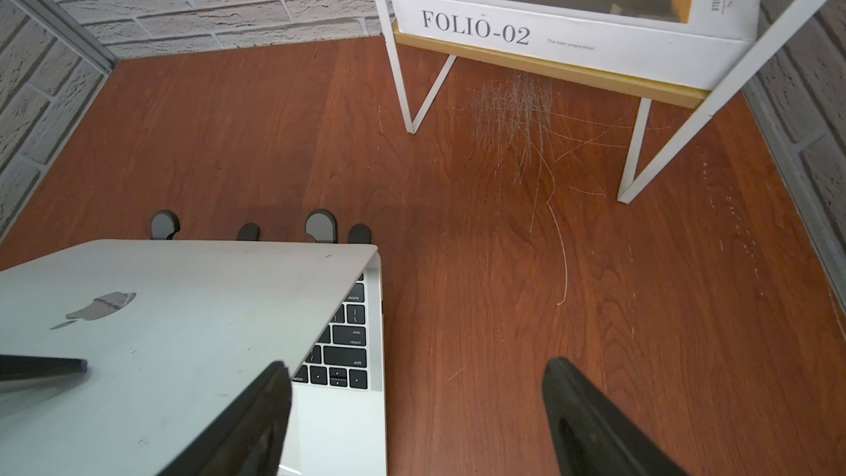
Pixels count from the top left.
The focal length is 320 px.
How far left or right should I steer the arm to line up with the laptop seen at (177, 317)?
Answer: 5.4 inches left.
How far from the camera would you say the laptop seen at (177, 317) is?
Answer: About 7.1 inches.
